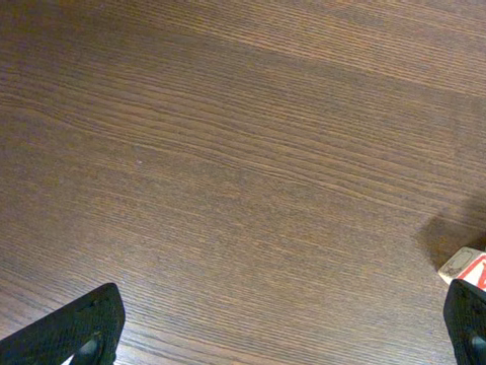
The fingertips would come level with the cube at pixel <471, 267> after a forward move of 11.0 centimeters.
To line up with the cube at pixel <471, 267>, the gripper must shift right.
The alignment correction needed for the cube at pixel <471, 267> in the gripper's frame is 13.0 centimeters to the right and 8.1 centimeters down.
